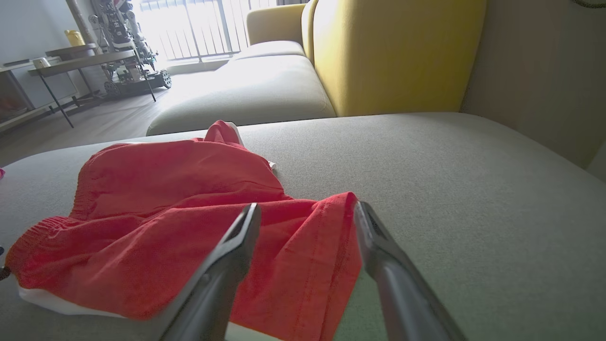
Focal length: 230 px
From the camera, how far is the point at [306, 213]?
21.1 centimeters
I want to know how far the side table located at [89, 59] is from the camera.
177.3 centimeters
Which is farther from the spot the photo was taken from, the point at [253, 13] or the point at [197, 236]?
the point at [253, 13]
Of the point at [81, 139] and the point at [57, 212], which one is farther from the camera?
the point at [81, 139]
What's the z-distance of the point at [530, 205] from the camera?
22.9 centimeters
Checking: how far is the point at [349, 241] from my camera right now?
19.4 centimeters
